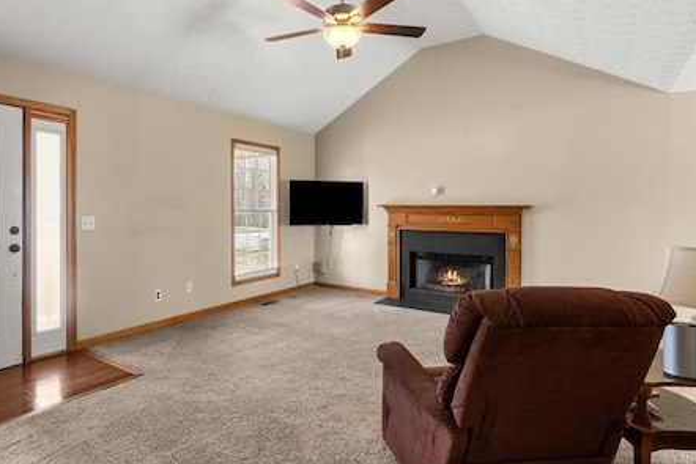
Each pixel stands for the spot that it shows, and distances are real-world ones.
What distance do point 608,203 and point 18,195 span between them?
5900 mm

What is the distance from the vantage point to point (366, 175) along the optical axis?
6.87 meters

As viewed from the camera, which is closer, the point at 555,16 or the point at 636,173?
the point at 555,16

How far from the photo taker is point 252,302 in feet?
20.1

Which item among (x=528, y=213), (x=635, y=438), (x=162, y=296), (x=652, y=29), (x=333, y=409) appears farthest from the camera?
(x=528, y=213)

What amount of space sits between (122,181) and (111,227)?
47 centimetres

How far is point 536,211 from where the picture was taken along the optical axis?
5765 mm

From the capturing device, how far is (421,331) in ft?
16.7

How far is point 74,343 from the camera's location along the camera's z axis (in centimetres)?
396

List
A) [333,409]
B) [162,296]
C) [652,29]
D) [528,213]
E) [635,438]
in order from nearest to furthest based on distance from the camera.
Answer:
[635,438] < [333,409] < [652,29] < [162,296] < [528,213]

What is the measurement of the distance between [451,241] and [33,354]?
4.88 meters

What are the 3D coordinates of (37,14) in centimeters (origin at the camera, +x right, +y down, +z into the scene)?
(-232, -162, 307)

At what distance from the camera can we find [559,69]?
5505 millimetres

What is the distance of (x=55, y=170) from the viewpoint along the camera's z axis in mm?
3789

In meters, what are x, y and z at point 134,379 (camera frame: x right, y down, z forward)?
(-1.64, 1.13, 3.37)

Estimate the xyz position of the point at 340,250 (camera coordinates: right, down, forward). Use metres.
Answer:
(-0.14, 0.29, 7.20)

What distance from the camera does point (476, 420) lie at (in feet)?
5.87

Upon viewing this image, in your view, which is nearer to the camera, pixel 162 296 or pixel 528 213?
pixel 162 296

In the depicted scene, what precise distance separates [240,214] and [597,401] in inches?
195

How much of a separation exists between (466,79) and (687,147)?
7.92 feet

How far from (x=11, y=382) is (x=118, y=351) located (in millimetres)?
889

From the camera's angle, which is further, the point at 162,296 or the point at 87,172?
the point at 162,296

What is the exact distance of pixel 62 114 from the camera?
3773mm
